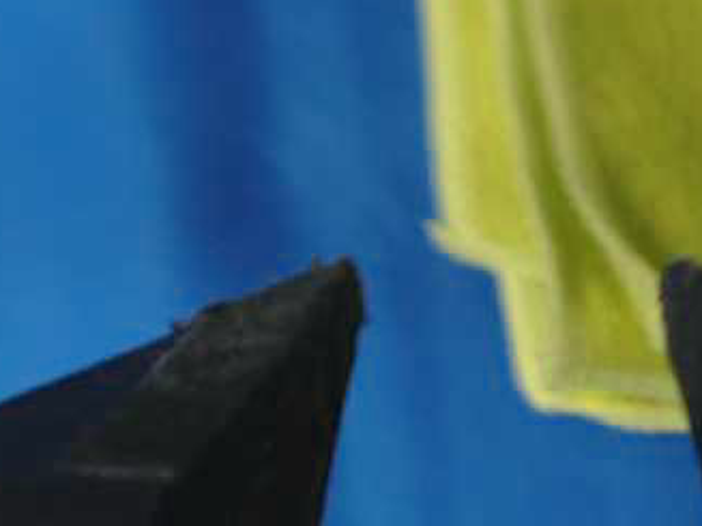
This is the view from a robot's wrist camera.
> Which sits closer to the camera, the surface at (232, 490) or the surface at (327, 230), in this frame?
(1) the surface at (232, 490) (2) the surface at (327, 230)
(1) the surface at (232, 490)
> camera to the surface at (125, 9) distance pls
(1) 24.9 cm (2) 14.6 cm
(1) 24.9 cm
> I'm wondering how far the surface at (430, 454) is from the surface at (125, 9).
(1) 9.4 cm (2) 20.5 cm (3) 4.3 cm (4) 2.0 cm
(1) 9.4 cm
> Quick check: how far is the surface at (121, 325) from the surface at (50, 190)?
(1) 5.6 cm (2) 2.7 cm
(2) 2.7 cm
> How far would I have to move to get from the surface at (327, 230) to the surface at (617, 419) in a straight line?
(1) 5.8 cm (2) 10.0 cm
(1) 5.8 cm
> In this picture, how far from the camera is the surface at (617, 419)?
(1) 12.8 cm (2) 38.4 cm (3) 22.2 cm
(3) 22.2 cm
